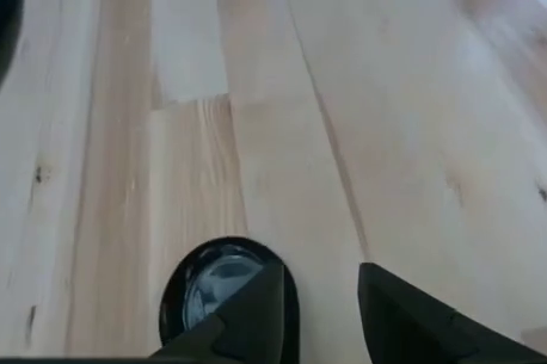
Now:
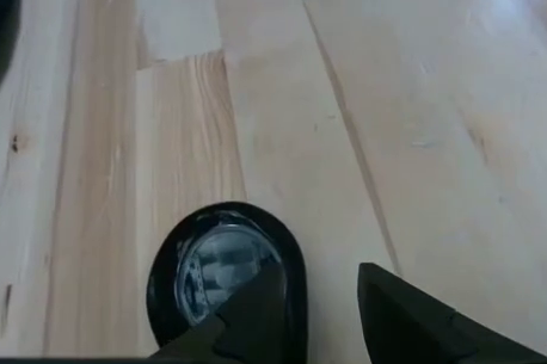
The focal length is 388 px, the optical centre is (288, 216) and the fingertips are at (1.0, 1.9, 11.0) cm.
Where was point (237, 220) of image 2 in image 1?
[238, 252]
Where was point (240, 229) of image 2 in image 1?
[241, 260]
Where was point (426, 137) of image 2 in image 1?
[409, 182]
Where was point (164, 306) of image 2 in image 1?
[173, 329]
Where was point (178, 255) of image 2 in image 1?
[186, 284]
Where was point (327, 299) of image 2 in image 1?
[317, 322]
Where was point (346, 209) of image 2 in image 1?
[335, 244]
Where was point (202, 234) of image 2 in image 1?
[207, 264]
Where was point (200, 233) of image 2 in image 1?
[205, 263]
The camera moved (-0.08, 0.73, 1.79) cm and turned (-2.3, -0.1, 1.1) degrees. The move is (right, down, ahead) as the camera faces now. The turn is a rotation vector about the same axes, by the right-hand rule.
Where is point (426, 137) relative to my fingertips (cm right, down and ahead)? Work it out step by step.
Match in image 1: (409, 182)
Lens distortion: small
With the camera's turn undone = (409, 182) rotated by (2.3, 0.1, -1.1) degrees = (409, 164)
Disparity in y = 164 - 137 = 27 px
Pixels from centre = 164 - 216 = -52 px
Depth = (focal length × move down - pixels from centre × move ahead) / disparity = (388 × 0.73 - (-52) × 1.79) / 27 = (283.24 - (-93.08)) / 27 = 376.32 / 27 = 13.9 cm
Right of the camera = (x - centre x) × depth / focal length = (426 - 288) × 13.9 / 388 = 4.9 cm
Down from the camera = (y - centre y) × depth / focal length = (137 - 216) × 13.9 / 388 = -2.8 cm
From the fingertips = (right, down, depth) - fingertips = (4.9, -2.8, 13.9) - (1.0, 1.9, 11.0) = (3.9, -4.7, 2.9) cm
Is that point where the fingertips would close? no
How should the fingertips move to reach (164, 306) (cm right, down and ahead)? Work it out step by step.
Match in image 1: (173, 329)
Lens distortion: small
With the camera's turn undone = (173, 329) rotated by (2.3, 0.1, -1.1) degrees = (177, 314)
Disparity in x = 177 - 164 = 13 px
Pixels from centre = 177 - 288 = -111 px
Depth = (focal length × move right - pixels from centre × move ahead) / disparity = (388 × (-0.08) - (-111) × 1.79) / 13 = (-31.04 - (-198.69)) / 13 = 167.65 / 13 = 12.9 cm
Right of the camera = (x - centre x) × depth / focal length = (164 - 288) × 12.9 / 388 = -4.1 cm
Down from the camera = (y - centre y) × depth / focal length = (306 - 216) × 12.9 / 388 = 3.0 cm
From the fingertips = (right, down, depth) - fingertips = (-4.1, 3.0, 12.9) - (1.0, 1.9, 11.0) = (-5.1, 1.1, 1.9) cm
Is that point where the fingertips would close? no
